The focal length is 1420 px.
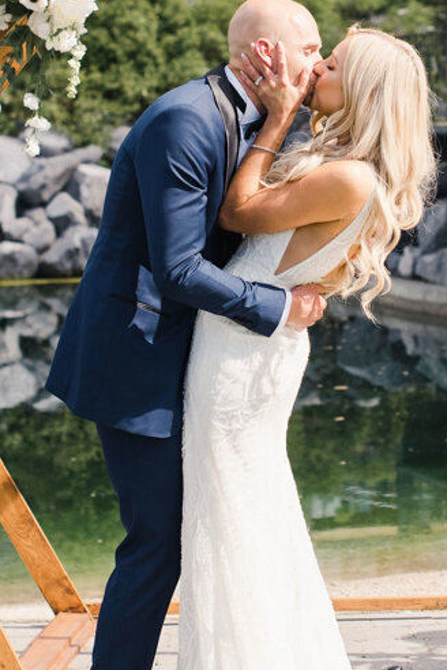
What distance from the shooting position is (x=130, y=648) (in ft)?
12.2

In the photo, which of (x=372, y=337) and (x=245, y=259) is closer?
(x=245, y=259)

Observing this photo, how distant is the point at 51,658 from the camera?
4.78 metres

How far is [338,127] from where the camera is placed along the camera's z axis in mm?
3607

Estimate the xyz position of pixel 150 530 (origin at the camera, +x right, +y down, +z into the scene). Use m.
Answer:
(-0.18, 0.49, 3.69)

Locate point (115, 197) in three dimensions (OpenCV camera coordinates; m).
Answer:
(-0.28, -0.35, 3.62)

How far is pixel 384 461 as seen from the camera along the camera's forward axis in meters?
10.1

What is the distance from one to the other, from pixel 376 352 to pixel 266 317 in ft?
38.1

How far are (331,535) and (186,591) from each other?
4558mm

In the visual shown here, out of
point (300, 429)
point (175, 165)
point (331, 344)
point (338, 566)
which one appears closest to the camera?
point (175, 165)

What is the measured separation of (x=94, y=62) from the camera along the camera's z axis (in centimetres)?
2709

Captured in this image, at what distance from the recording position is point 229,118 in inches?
140

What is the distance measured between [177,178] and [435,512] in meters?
5.62

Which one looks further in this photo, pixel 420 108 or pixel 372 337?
pixel 372 337

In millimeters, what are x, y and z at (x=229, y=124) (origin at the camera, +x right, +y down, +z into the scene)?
(14, -527, 3543)

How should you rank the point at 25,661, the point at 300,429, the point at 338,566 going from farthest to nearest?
the point at 300,429
the point at 338,566
the point at 25,661

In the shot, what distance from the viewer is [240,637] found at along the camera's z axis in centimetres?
359

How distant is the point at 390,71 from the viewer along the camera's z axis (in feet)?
11.5

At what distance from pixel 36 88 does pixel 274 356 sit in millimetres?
995

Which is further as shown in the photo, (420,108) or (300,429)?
(300,429)

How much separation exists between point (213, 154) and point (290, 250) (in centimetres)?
34

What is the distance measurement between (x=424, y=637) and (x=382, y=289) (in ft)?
5.67

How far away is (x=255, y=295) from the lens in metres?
3.51
